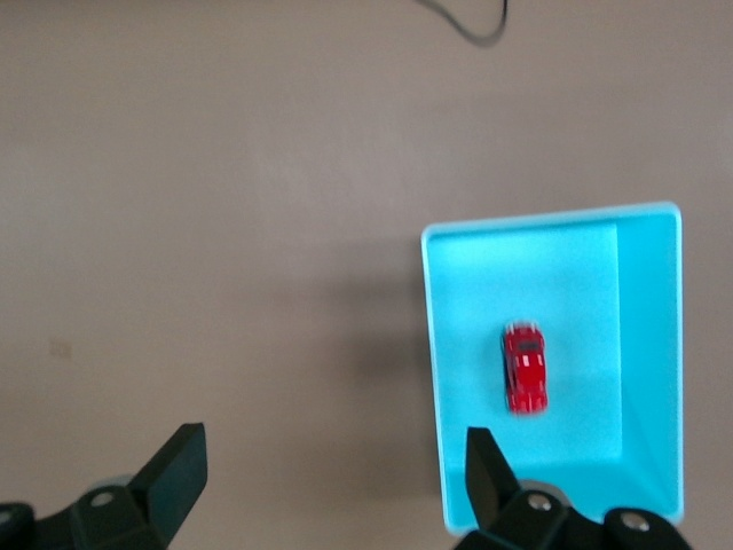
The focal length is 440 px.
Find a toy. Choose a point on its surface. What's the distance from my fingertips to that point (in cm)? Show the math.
Where the fingertips would meet: pixel (340, 438), depth ≈ 16.4 cm
Toy: pixel (522, 343), depth ≈ 49.6 cm
Forward = object depth - fingertip depth = 49.6 - 16.4 = 33.2 cm
Right of the fingertips ≈ 18.3 cm
Down from the fingertips ≈ 1.5 cm
Total distance = √(forward² + right² + down²) = √(33.2² + 18.3² + 1.5²) = 37.9 cm
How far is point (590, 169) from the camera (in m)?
0.498
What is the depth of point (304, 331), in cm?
54.1
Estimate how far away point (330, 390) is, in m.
0.549
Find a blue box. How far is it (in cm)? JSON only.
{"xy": [589, 274], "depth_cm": 51.4}
